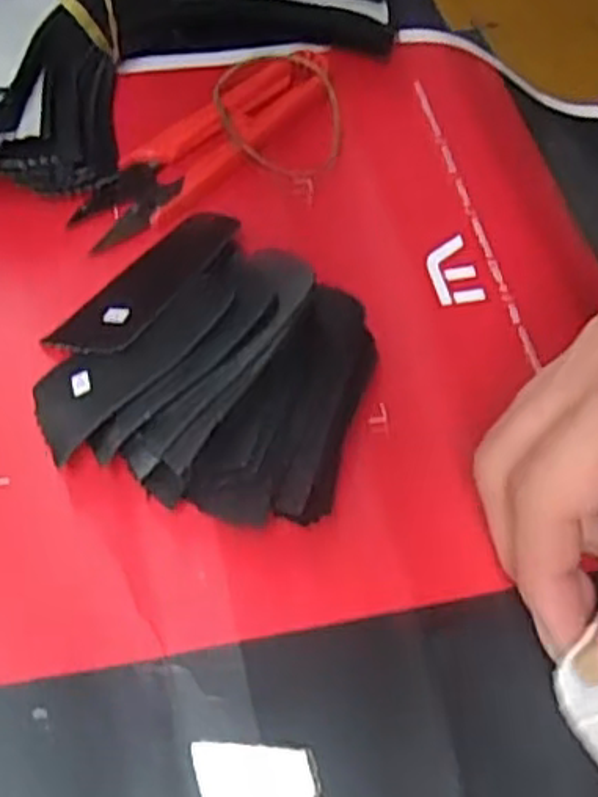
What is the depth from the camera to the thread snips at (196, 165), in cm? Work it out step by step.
Edge pixels: (70, 217), (343, 131)
Actual span across the view ≈ 10.4 cm
Apparent span = √((343 - 70)² + (217 - 131)²) = 286 px
Focal length ≈ 930 px
Depth = focal length × actual span / apparent span = 930 × 10.4 / 286 = 33.8 cm
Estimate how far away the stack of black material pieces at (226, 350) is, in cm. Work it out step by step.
Edge pixels: (44, 339), (348, 434)
Actual span across the view ≈ 9.8 cm
Apparent span = √((348 - 44)² + (434 - 339)²) = 318 px
Depth = focal length × actual span / apparent span = 930 × 9.8 / 318 = 28.7 cm
